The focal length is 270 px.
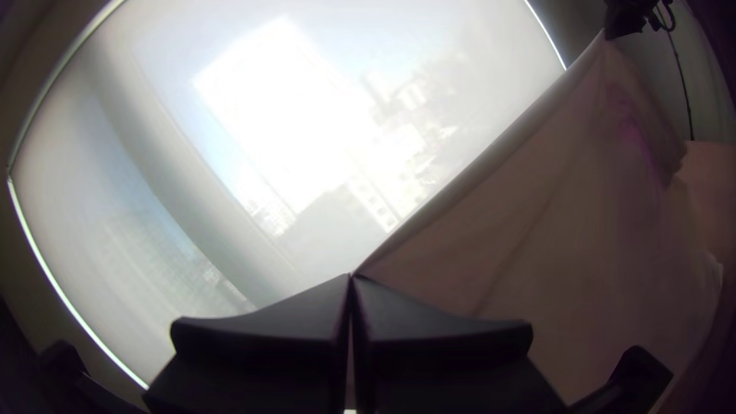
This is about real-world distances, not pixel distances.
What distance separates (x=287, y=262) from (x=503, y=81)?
82.2 cm

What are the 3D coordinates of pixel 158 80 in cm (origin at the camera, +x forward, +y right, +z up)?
(46.1, -46.7, 32.1)

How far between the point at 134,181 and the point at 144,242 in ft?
0.489

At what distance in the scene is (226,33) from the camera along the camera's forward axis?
0.484 metres

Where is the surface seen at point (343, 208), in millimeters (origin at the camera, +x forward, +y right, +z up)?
(606, -13, 7)

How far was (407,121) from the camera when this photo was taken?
0.615m

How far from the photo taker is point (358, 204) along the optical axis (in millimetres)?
613

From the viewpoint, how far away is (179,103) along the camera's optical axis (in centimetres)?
48.5

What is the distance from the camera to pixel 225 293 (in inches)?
21.66

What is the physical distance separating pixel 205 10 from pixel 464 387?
80.0 cm

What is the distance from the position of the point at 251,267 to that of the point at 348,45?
0.578 metres

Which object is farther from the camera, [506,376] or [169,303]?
[169,303]

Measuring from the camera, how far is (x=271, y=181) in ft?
1.836

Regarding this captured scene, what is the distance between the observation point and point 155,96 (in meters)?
0.465

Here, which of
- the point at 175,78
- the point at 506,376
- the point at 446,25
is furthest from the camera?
the point at 446,25

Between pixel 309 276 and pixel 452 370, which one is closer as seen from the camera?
pixel 452 370

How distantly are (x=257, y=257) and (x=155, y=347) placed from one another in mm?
429

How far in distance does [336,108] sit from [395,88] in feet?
0.524

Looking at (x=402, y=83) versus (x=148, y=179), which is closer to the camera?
(x=148, y=179)

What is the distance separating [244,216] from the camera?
1.814ft

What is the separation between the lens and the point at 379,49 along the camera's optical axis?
0.570 m

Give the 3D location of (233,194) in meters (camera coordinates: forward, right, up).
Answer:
(0.541, -0.254, 0.039)

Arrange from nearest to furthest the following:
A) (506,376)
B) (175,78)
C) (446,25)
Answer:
1. (506,376)
2. (175,78)
3. (446,25)
